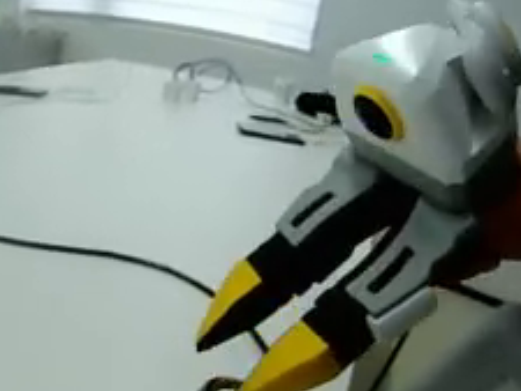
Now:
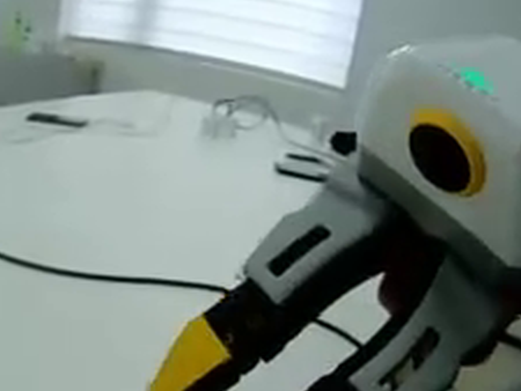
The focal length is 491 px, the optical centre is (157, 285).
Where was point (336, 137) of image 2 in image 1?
[302, 98]
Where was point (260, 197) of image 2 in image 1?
[226, 159]
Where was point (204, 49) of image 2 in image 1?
[168, 17]
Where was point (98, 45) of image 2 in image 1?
[60, 17]
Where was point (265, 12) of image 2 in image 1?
out of view
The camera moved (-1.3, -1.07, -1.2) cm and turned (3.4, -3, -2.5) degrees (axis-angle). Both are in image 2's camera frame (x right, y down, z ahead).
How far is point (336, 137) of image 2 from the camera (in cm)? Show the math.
Same point in image 1: (302, 98)
Lens distortion: too large to triangulate
Estimated depth ≈ 154.5 cm
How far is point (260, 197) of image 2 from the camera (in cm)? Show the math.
Same point in image 1: (226, 159)
Lens distortion: small
With the camera's turn undone = (226, 159) rotated by (-3.4, 3, 2.5) degrees = (256, 192)
Shift in y = 192 − 197 = -5 px, too small to triangulate
Estimated depth ≈ 94.5 cm
